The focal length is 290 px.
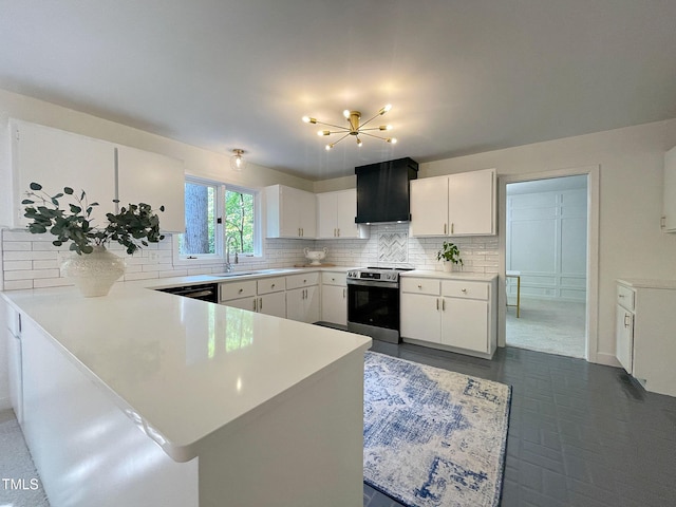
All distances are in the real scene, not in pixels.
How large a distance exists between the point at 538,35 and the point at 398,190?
2286 millimetres

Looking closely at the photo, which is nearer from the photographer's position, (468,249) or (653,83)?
(653,83)

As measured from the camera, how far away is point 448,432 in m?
1.89

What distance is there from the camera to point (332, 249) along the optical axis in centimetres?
495

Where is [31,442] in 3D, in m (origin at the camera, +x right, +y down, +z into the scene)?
(-1.76, 1.08, 1.65)

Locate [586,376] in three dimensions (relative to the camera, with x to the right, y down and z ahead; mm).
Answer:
(2325, 1150, 2695)

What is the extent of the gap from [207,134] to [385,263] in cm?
283

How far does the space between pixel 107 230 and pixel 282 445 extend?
165cm

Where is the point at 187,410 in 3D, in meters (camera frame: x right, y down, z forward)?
(-0.27, 0.29, 0.52)

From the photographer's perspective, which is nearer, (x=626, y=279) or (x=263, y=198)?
(x=626, y=279)

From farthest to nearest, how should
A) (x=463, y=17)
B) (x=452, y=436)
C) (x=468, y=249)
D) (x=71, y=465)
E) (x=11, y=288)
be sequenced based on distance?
(x=468, y=249), (x=11, y=288), (x=452, y=436), (x=463, y=17), (x=71, y=465)

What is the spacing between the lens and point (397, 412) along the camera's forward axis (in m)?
2.12

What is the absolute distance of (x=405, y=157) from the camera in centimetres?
374

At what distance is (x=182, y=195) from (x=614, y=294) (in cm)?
448

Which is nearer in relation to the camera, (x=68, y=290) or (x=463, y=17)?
(x=463, y=17)

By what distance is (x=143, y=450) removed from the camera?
625 mm

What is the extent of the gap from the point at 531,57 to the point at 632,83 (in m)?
0.96

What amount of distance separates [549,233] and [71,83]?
7.94m

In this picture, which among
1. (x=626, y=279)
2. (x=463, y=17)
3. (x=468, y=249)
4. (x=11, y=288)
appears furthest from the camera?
(x=468, y=249)

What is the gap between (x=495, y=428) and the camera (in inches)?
76.0

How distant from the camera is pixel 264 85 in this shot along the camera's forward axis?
2070 millimetres

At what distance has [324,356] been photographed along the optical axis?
800mm

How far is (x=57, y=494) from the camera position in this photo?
1.24 metres
